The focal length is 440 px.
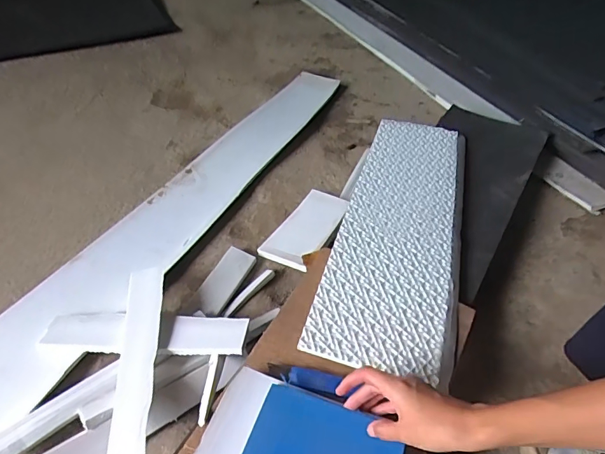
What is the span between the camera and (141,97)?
1057 mm

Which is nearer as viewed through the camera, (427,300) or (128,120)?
(427,300)

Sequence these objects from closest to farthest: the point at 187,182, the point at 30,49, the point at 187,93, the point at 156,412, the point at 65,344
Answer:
the point at 156,412 < the point at 65,344 < the point at 187,182 < the point at 187,93 < the point at 30,49

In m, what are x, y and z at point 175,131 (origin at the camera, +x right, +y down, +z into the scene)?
(-0.277, -0.209, 0.960)

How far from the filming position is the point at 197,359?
561 mm

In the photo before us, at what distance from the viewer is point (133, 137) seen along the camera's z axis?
958 millimetres

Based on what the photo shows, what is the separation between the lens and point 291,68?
1181 mm

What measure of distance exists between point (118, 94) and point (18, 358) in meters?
0.712

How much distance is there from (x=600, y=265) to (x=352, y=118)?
59.2 cm

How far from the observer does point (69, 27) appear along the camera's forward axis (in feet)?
3.931

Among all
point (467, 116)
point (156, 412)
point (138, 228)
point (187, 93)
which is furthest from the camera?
point (187, 93)

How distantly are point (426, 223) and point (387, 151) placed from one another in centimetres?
19.9

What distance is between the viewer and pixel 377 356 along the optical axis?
51.3 centimetres

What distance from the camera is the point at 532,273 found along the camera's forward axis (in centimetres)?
70.3

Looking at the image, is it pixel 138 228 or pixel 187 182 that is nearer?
pixel 138 228

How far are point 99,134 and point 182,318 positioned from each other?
607mm

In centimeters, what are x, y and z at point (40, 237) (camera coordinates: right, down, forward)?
(-45.2, 1.8, 75.7)

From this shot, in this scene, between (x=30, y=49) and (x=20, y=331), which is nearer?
(x=20, y=331)

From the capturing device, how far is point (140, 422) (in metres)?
0.493

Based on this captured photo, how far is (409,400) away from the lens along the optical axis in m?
0.391

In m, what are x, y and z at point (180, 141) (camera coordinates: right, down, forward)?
(-0.267, -0.187, 0.958)

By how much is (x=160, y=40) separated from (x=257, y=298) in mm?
925

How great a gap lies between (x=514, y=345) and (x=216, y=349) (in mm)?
419
